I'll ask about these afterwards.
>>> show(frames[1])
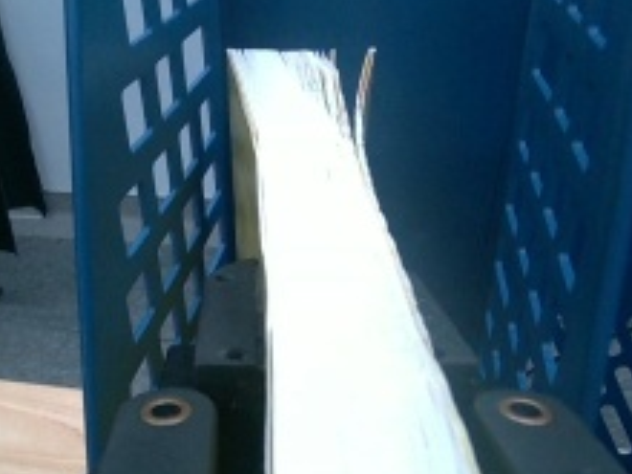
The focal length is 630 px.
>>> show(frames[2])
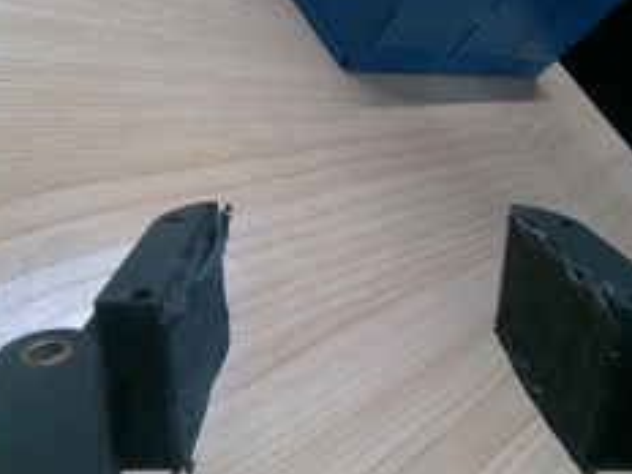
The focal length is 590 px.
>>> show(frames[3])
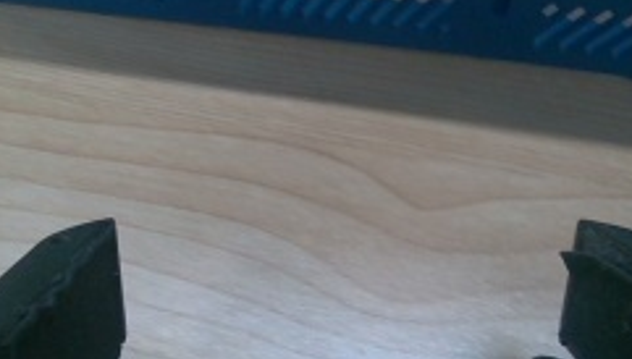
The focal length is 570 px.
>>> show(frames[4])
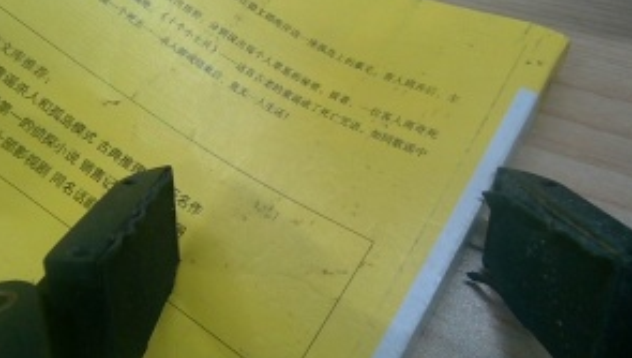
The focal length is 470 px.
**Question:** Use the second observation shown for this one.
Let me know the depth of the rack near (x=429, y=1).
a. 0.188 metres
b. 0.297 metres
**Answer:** b.

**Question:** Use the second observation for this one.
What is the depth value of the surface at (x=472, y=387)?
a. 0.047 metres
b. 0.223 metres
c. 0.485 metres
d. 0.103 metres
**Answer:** b.

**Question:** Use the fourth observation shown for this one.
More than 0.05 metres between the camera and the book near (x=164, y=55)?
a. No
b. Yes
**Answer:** b.

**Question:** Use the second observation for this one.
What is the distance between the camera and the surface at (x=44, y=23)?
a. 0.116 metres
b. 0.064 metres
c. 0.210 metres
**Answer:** c.

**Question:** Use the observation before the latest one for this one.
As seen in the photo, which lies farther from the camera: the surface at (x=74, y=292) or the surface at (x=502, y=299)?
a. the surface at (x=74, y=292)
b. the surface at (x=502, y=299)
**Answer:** b.

